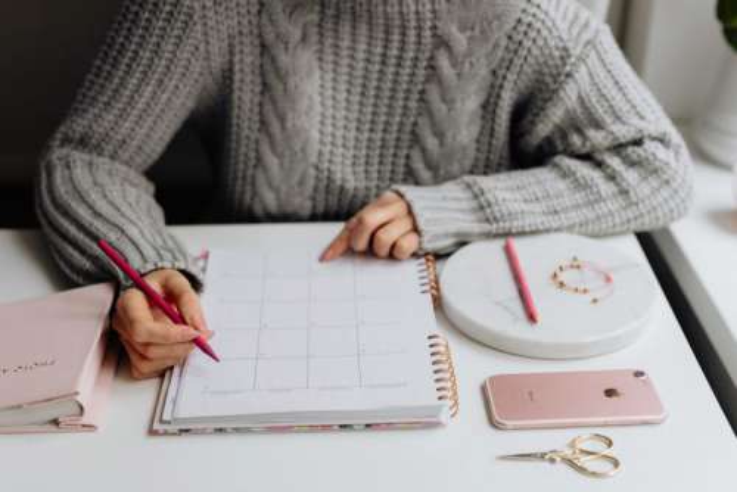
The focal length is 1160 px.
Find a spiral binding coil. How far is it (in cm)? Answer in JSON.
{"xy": [444, 371], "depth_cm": 91.0}
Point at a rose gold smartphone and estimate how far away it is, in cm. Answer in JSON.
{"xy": [572, 399], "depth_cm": 89.0}
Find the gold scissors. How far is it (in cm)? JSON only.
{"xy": [580, 455], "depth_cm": 84.9}
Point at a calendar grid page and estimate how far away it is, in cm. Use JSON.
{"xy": [308, 336], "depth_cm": 94.0}
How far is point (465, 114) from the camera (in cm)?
113.1
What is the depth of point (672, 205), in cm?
108.7
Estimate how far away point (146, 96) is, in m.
1.06
